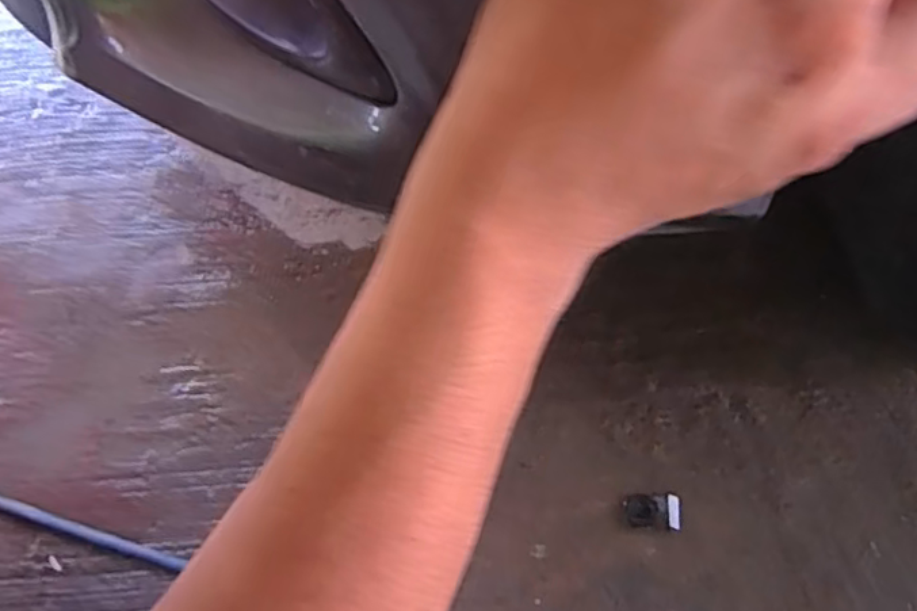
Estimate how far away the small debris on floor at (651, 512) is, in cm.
58.1
